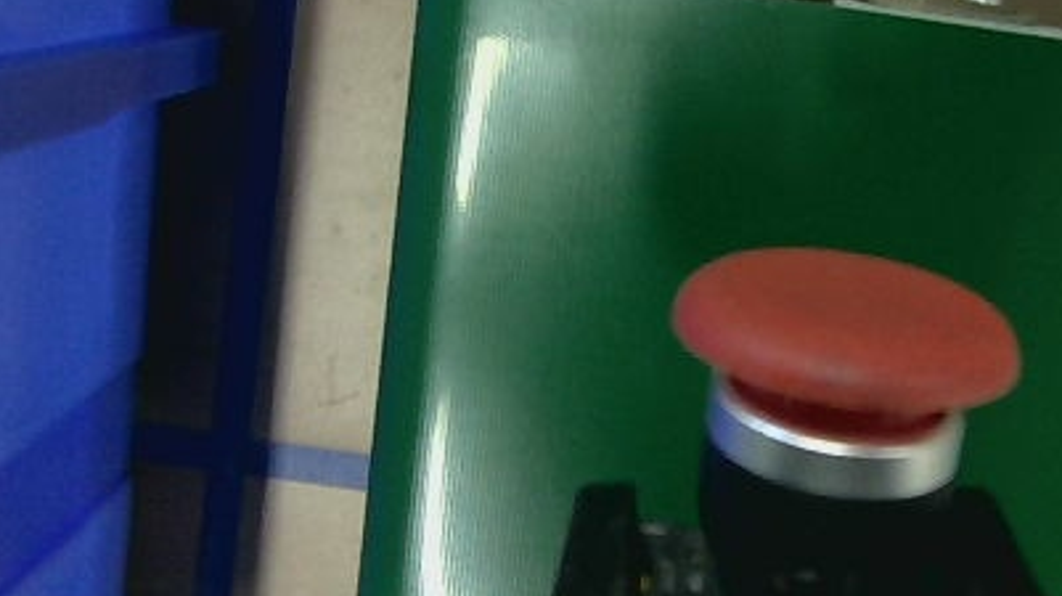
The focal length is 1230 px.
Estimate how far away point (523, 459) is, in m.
0.246
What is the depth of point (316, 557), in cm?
32.5
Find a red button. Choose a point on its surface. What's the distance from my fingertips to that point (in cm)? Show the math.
Where the fingertips would meet: pixel (801, 556), depth: about 16.0 cm
Red button: pixel (809, 324), depth: about 14.3 cm
Ahead = object depth - fingertip depth = 14.3 - 16.0 = -1.7 cm
Right of the fingertips: about 0.0 cm
Down from the fingertips: about -3.3 cm
Straight-line distance = sqrt(ahead^2 + right^2 + down^2) = sqrt((-1.7)^2 + 0.0^2 + (-3.3)^2) = 3.7 cm
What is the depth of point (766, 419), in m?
0.139
